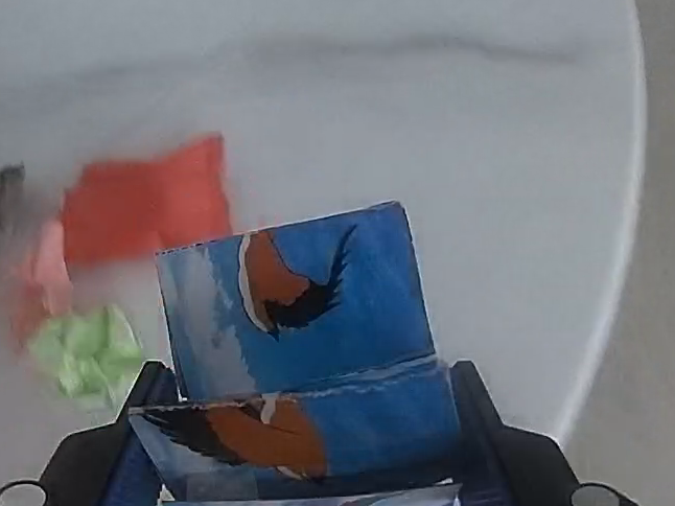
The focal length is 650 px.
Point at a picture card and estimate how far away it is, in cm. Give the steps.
Location: (305, 304)
Edge pixels: (169, 335), (420, 282)
Size in pixels = sqrt((420 - 169)^2 + (335 - 282)^2) = 257 px
Physical size ≈ 4.6 cm
Depth = focal length * physical size / size in pixels = 650 * 4.6 / 257 = 11.6 cm
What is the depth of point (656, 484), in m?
0.808
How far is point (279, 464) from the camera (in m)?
0.096
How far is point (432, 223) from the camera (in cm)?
26.5
